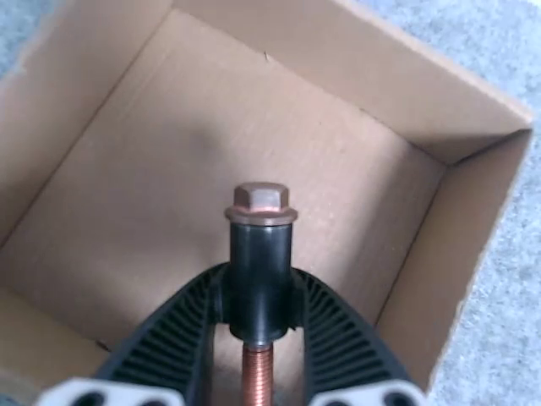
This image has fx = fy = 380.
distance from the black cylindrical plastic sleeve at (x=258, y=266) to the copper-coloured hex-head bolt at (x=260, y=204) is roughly 18 millimetres
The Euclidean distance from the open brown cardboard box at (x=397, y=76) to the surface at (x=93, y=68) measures 122 millimetres.
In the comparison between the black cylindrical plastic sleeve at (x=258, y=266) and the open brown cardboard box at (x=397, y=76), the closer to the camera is the black cylindrical plastic sleeve.
